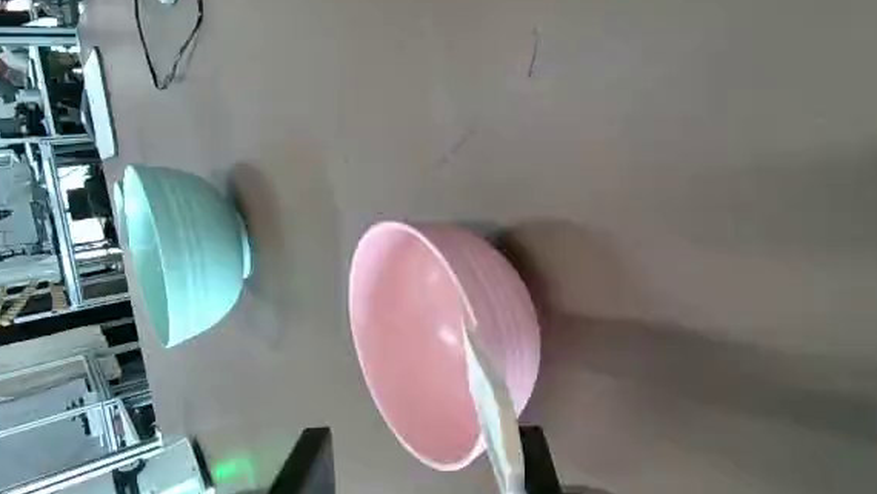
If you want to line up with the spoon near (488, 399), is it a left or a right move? right
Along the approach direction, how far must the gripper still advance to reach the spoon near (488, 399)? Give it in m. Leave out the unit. 0.021
